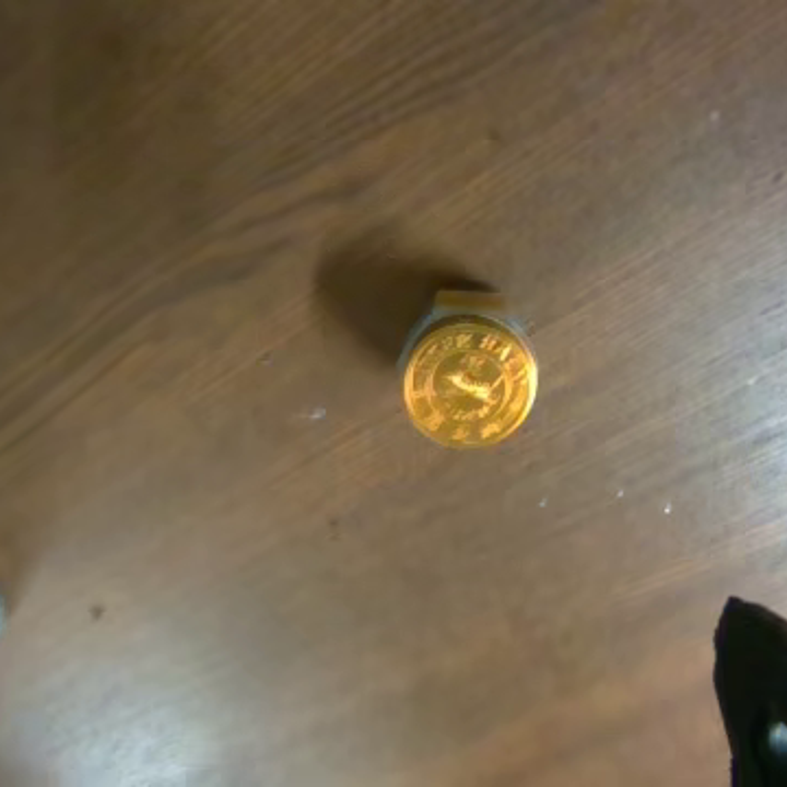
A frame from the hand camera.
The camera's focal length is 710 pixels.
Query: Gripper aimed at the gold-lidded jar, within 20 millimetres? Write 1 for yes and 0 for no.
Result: 0
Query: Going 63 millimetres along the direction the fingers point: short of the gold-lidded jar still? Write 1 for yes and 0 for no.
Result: 1
